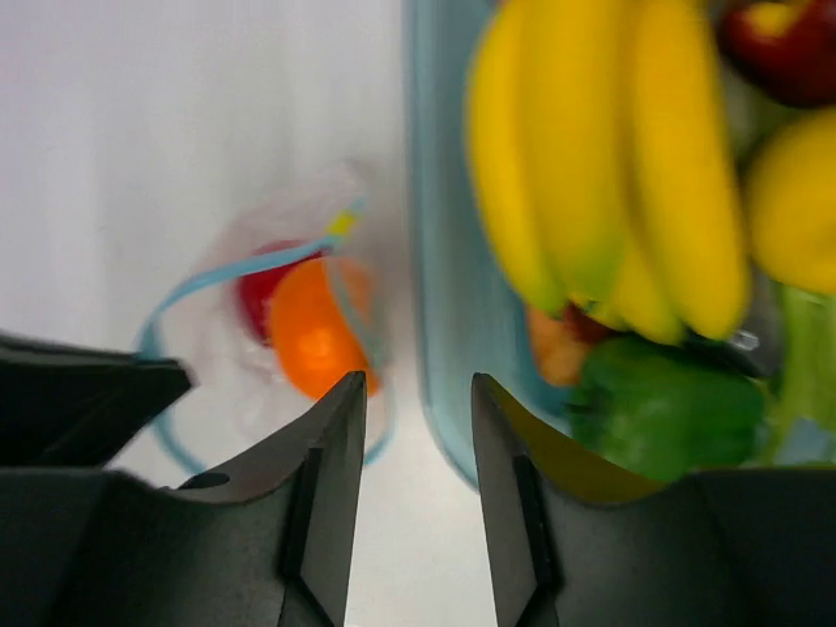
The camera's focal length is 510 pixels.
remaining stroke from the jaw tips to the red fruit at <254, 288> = 13.9 cm
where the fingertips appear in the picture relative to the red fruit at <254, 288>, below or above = below
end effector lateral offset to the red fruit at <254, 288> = left by 10.3 cm
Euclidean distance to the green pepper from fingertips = 14.5 cm
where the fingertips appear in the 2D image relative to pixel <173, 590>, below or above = above
